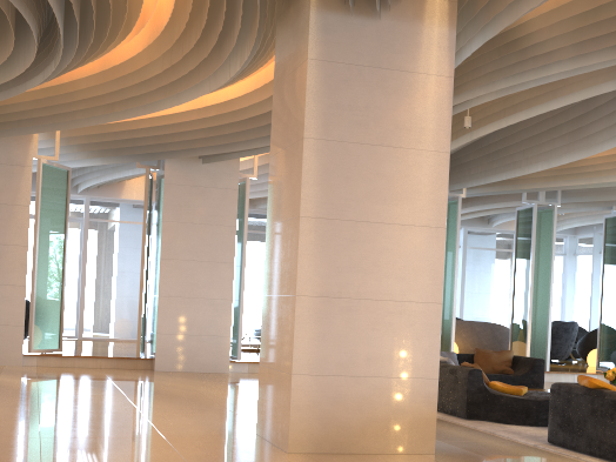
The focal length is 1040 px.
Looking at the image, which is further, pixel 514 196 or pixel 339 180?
pixel 514 196

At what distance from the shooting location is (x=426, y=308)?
8515 mm

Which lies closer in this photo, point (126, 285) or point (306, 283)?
point (306, 283)

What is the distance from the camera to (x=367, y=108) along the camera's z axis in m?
8.49

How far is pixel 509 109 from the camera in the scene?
12484 millimetres

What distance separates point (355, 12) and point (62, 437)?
4178mm

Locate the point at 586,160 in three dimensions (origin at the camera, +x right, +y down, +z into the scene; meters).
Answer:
(4.57, -1.16, 17.00)

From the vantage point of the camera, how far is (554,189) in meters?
18.5

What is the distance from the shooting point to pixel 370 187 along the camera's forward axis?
27.8 feet

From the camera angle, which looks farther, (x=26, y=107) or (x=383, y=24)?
(x=26, y=107)

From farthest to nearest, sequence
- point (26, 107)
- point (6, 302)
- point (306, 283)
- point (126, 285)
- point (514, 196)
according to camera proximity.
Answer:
point (126, 285) → point (514, 196) → point (6, 302) → point (26, 107) → point (306, 283)

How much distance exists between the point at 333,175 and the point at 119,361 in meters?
10.2

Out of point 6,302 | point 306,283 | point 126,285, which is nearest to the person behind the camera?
point 306,283

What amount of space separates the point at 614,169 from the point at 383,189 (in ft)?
30.7

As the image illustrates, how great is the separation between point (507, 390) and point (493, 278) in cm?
1626

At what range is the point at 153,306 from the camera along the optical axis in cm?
1814

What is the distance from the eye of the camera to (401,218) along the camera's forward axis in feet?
27.9

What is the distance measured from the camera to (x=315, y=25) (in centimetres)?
842

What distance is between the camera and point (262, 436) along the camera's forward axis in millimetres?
9072

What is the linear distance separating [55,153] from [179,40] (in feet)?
22.3

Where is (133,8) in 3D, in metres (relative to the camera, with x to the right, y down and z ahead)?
(-1.77, -2.26, 11.04)

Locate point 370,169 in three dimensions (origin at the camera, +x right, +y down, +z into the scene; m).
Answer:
(0.51, -0.49, 8.47)

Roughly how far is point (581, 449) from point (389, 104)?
3.37 meters
